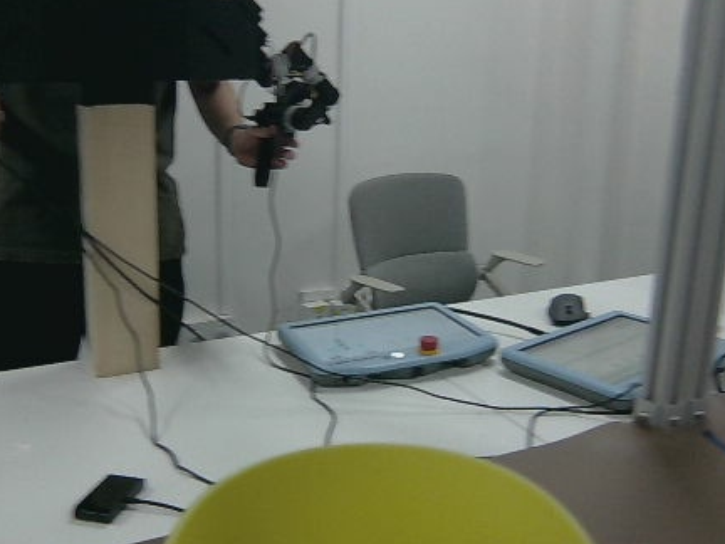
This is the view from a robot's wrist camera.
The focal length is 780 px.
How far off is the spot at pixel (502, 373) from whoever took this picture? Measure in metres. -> 1.15 metres from the camera.
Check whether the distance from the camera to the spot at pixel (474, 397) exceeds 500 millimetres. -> Yes.
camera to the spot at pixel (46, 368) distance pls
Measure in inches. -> Depth: 46 inches.
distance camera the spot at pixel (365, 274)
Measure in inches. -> It's about 88 inches away.
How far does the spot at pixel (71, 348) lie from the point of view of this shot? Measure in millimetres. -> The spot at pixel (71, 348) sits about 1466 millimetres away.
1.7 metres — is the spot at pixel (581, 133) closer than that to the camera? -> No.
